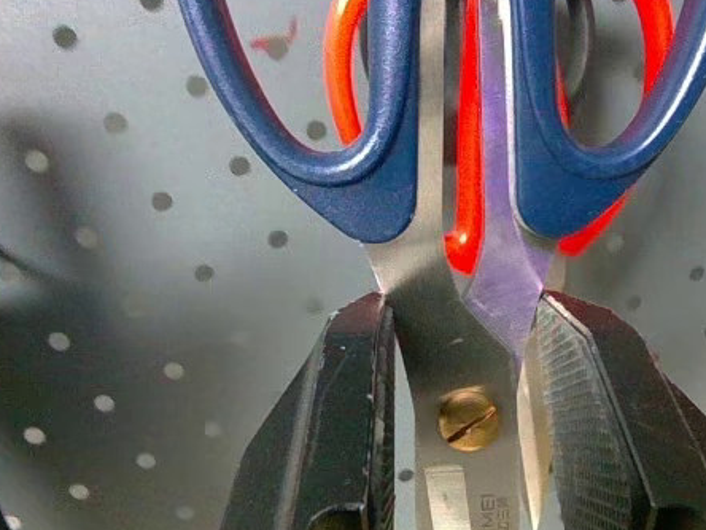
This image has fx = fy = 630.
The estimated depth of the point at (660, 128) from the camera is 0.085 m.
The estimated depth of the point at (102, 352) from the camera is 0.210 m.
The estimated depth of the point at (164, 150) from the camera is 0.189 m.
The estimated depth of the point at (89, 70) from the camera is 0.181 m.
The estimated depth of the point at (665, 497) from the camera is 0.059 m.
The estimated depth of the point at (91, 478) from the camera is 0.227 m.
In the real scene, the point at (665, 497) and the point at (91, 478) are separated by 0.214 m, point to point.
